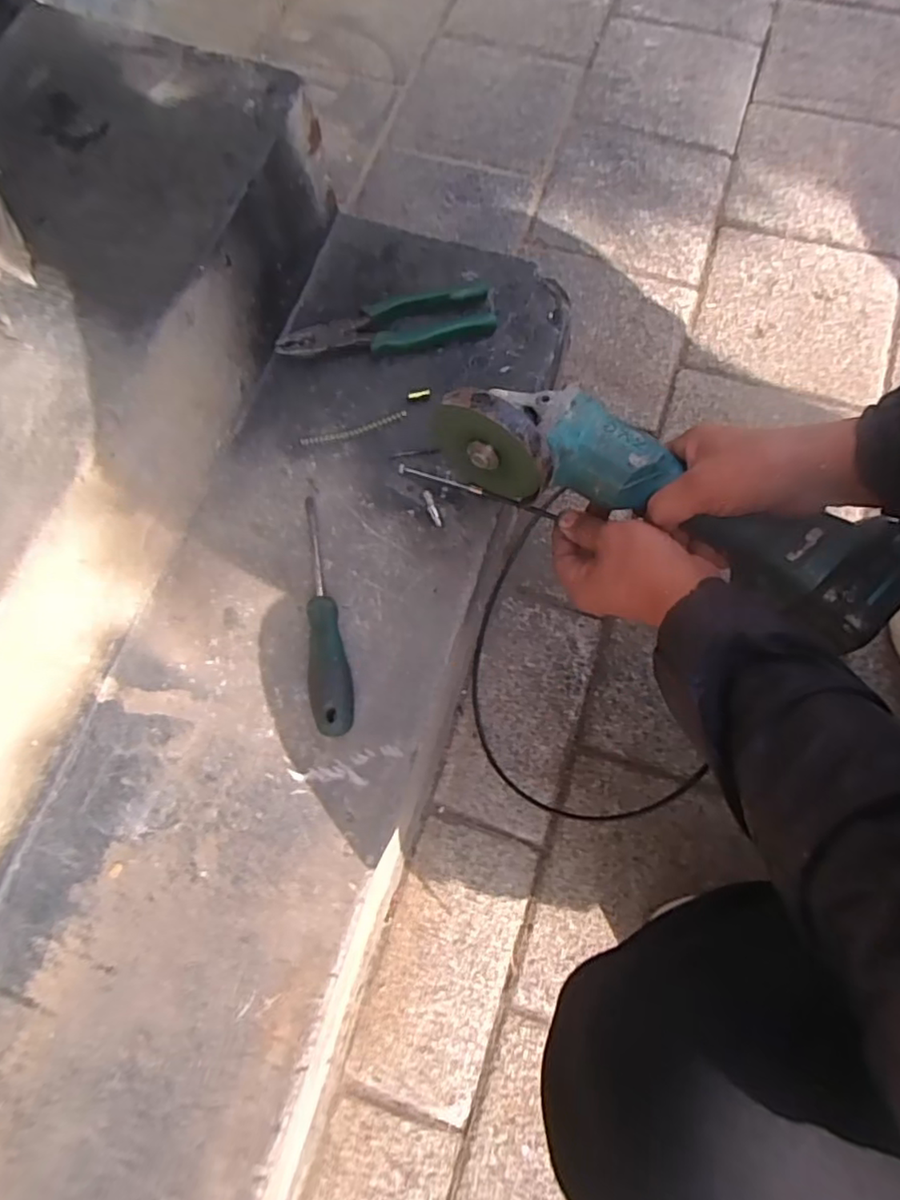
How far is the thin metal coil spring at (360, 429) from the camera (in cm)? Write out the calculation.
Edges: (301, 446), (407, 416)
Physical size across the view: about 10.0 cm
Apparent size = sqrt((407 - 301)^2 + (446 - 416)^2) = 110 px
Focal length: about 620 px
Depth = focal length * physical size / apparent size = 620 * 10.0 / 110 = 56.4 cm
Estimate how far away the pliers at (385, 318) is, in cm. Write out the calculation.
Edges: (274, 349), (495, 308)
Physical size across the view: about 21.4 cm
Apparent size = sqrt((495 - 274)^2 + (349 - 308)^2) = 225 px
Depth = focal length * physical size / apparent size = 620 * 21.4 / 225 = 59.0 cm
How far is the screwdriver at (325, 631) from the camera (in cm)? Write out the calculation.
Edges: (314, 500), (318, 730)
Physical size across the view: about 18.6 cm
Apparent size = sqrt((318 - 314)^2 + (730 - 500)^2) = 230 px
Depth = focal length * physical size / apparent size = 620 * 18.6 / 230 = 50.1 cm
